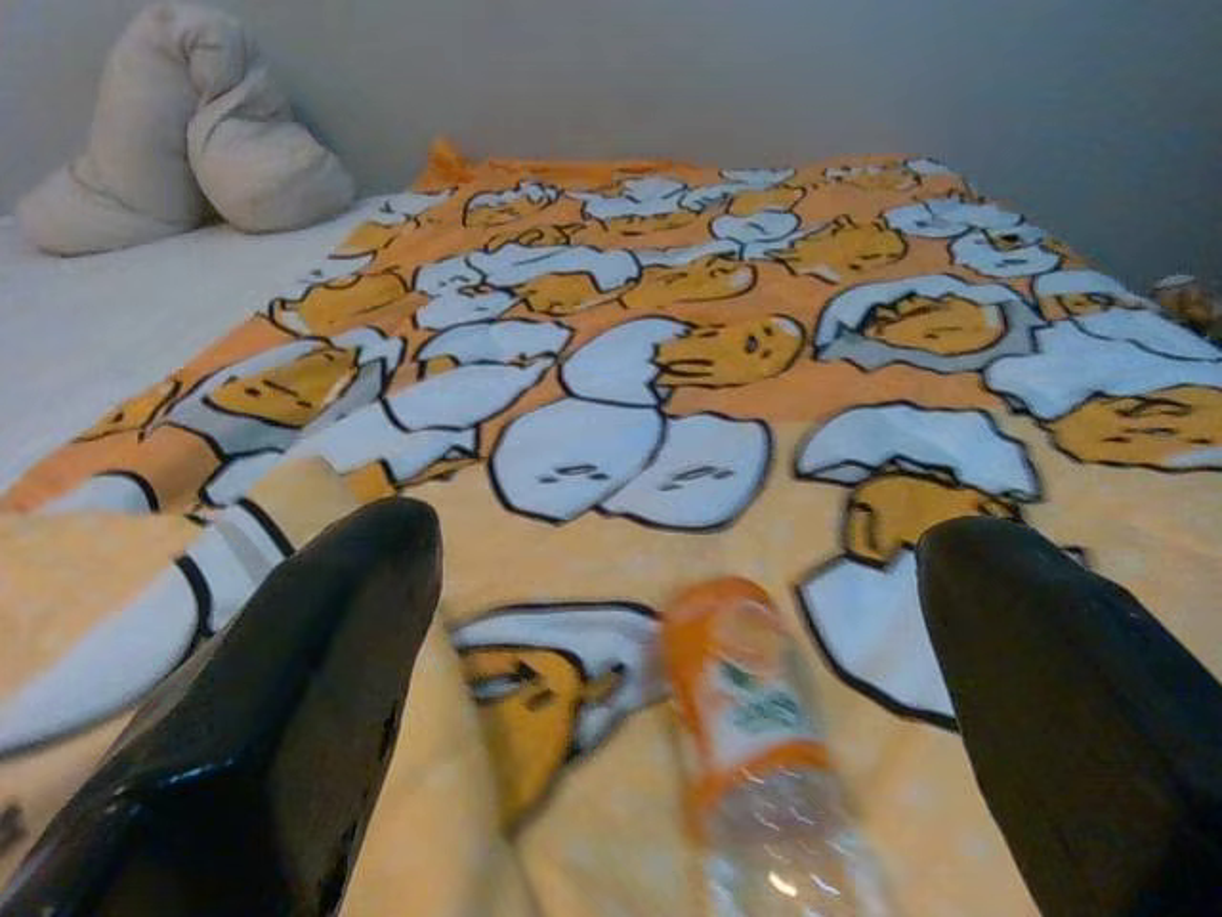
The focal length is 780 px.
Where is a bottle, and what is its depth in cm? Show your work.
Pixel: (766, 807)
Edges: (687, 784), (821, 738)
Apparent span = √((821 - 687)² + (784 - 738)²) = 142 px
Real span ≈ 5.2 cm
Distance = focal length × real span / apparent span = 780 × 5.2 / 142 = 28.6 cm
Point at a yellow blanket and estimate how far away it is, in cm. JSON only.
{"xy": [652, 377], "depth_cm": 57.4}
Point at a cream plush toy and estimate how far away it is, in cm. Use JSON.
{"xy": [197, 134], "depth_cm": 104.5}
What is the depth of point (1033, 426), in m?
0.476
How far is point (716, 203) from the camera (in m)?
0.979
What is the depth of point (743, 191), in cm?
101.2
